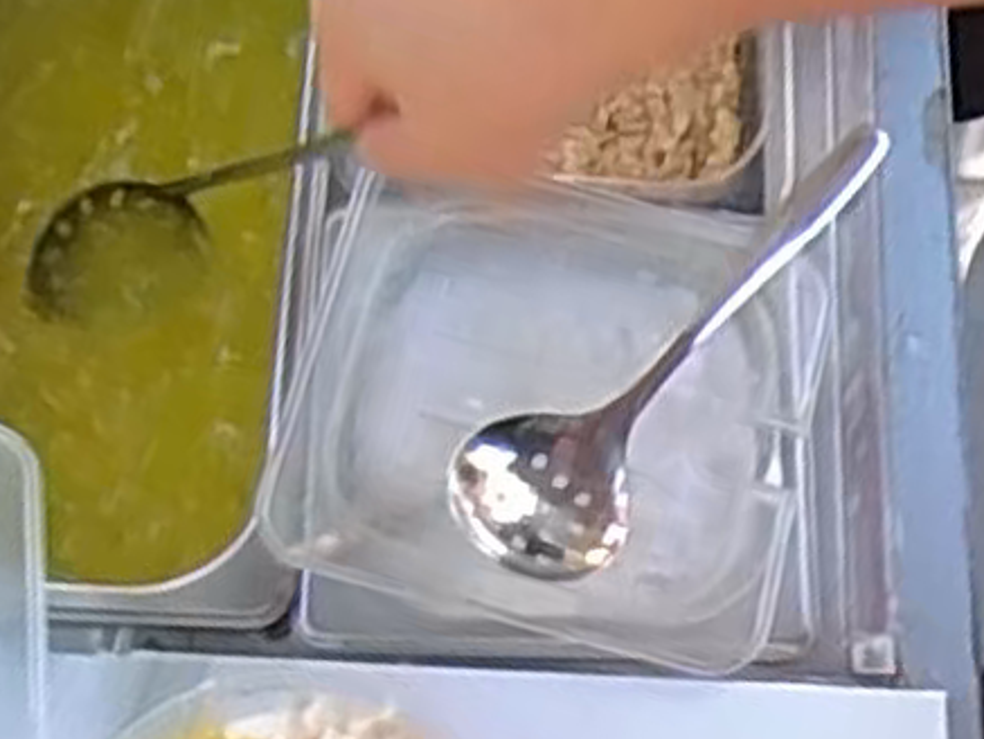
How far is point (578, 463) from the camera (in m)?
0.539
